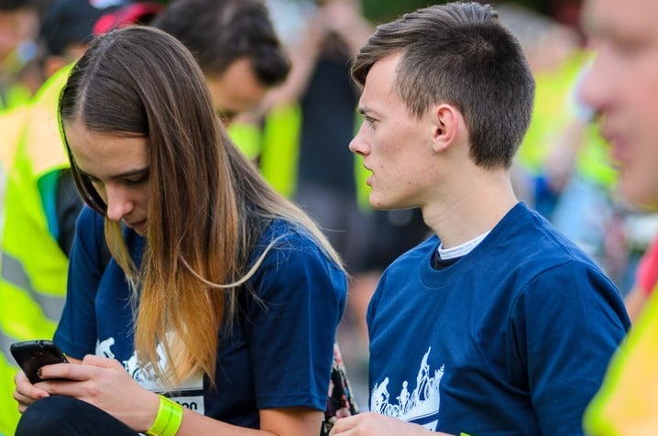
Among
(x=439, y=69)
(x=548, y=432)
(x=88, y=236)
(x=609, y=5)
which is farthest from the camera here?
(x=88, y=236)

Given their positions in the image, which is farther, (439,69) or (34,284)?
(34,284)

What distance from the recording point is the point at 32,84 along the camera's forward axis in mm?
12093

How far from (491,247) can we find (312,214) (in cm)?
1304

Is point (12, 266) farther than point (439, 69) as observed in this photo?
Yes

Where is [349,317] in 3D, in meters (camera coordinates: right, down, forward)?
(0.17, 0.80, 20.06)

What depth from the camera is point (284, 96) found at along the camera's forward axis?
19.0 metres

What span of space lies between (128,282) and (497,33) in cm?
118

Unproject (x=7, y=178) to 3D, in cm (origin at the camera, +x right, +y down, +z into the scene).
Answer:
(-105, -13, 814)

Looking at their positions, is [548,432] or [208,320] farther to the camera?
[208,320]

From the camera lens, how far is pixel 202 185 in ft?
19.2

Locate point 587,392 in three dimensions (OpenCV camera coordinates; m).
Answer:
(0.46, 0.31, 4.48)

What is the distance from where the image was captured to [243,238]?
5889 mm

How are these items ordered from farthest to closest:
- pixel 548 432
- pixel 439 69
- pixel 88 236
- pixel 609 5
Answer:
1. pixel 88 236
2. pixel 439 69
3. pixel 548 432
4. pixel 609 5

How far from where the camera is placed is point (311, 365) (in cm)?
573

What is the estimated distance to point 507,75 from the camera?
552cm

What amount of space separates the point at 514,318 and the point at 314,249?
4.13ft

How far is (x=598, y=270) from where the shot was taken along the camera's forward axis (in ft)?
15.8

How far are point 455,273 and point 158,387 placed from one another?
1075 mm

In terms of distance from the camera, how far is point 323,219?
18891 mm

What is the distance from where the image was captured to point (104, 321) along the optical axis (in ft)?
20.6

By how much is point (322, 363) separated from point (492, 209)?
761mm

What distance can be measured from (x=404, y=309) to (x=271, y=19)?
3.39 metres
